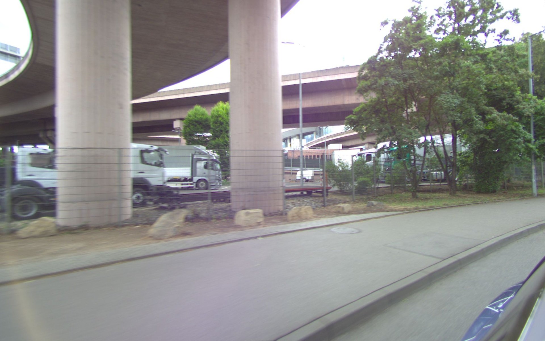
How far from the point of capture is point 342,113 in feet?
180

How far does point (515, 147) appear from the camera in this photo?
43.3 ft

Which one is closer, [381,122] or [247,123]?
[247,123]

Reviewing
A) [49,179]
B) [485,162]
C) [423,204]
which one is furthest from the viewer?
[485,162]

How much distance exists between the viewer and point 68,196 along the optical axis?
315 inches

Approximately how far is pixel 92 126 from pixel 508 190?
21.1 meters

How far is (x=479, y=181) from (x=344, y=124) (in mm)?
9390

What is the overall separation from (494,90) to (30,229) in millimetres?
18957

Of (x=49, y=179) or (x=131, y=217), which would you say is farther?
(x=131, y=217)

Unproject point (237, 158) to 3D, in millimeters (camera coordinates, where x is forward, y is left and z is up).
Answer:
(9973, 1117, 300)

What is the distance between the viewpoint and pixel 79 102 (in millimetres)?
8061

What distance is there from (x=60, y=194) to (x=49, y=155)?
3.33ft

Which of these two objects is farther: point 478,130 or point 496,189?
point 496,189

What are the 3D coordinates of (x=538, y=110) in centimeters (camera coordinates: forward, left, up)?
(1232, -1176, 239)

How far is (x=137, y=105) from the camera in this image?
2132 inches

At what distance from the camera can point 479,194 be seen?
15.1m

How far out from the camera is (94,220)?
26.5ft

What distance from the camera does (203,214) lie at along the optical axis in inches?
352

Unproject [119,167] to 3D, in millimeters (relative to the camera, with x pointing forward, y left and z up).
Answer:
(8559, 4548, -13)

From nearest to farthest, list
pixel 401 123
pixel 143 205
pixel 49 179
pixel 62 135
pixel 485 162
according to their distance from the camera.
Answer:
pixel 49 179 → pixel 62 135 → pixel 143 205 → pixel 401 123 → pixel 485 162

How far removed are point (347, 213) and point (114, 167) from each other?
7.24 metres

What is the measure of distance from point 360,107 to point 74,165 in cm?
1206

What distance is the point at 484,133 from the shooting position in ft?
43.6
